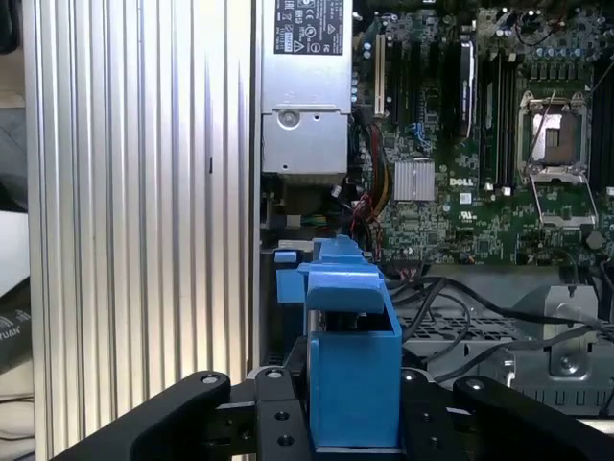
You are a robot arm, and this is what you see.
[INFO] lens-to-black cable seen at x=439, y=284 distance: 16.9 inches
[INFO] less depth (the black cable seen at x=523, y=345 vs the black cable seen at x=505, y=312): The black cable seen at x=523, y=345
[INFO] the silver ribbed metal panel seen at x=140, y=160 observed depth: 17.2 inches
